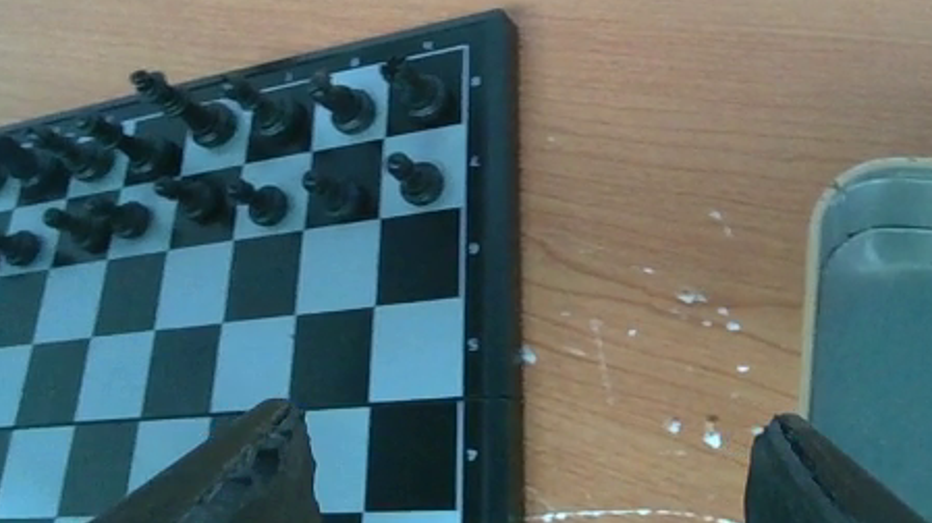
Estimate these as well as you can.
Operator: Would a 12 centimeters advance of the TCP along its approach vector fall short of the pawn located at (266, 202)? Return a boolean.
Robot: true
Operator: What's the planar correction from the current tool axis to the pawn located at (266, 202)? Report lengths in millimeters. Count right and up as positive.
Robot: [-99, -77]
